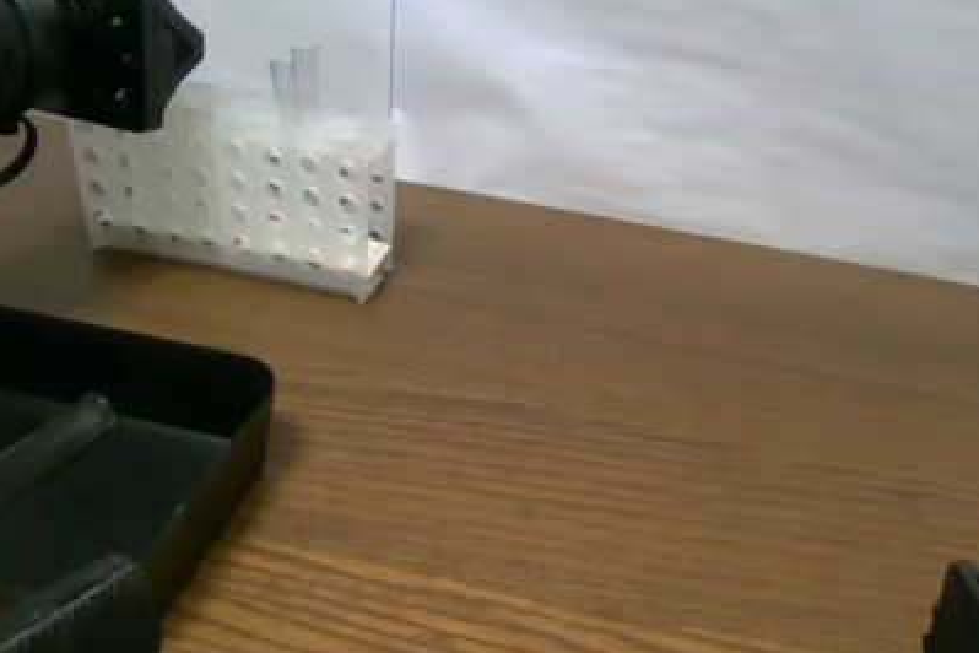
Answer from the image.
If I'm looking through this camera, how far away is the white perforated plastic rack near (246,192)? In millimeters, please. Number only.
466
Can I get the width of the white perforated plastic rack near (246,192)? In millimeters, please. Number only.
103
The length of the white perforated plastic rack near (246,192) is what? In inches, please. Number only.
7.4
